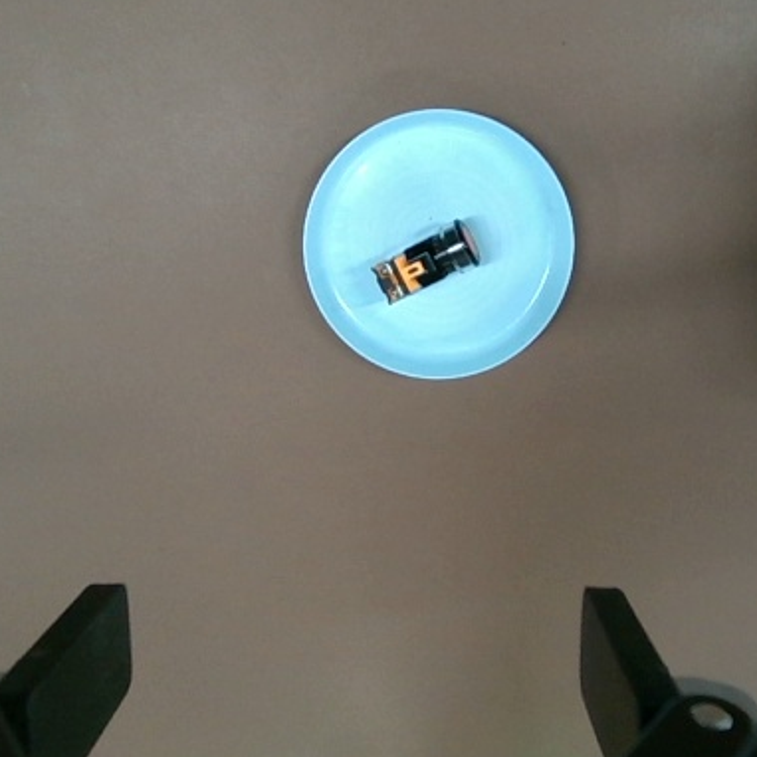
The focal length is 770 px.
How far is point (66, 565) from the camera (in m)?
0.63
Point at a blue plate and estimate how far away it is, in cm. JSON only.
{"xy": [423, 171], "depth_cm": 52.7}
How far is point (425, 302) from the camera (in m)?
0.55
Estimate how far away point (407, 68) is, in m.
0.52
